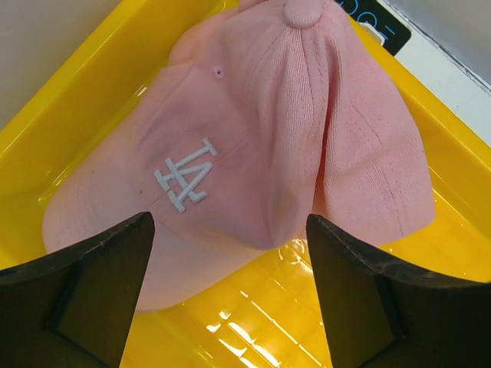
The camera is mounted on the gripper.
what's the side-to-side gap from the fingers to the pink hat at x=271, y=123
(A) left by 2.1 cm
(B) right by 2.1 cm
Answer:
(B)
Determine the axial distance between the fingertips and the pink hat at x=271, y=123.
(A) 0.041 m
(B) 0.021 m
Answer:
(A)
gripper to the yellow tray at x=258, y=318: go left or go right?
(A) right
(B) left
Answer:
(A)
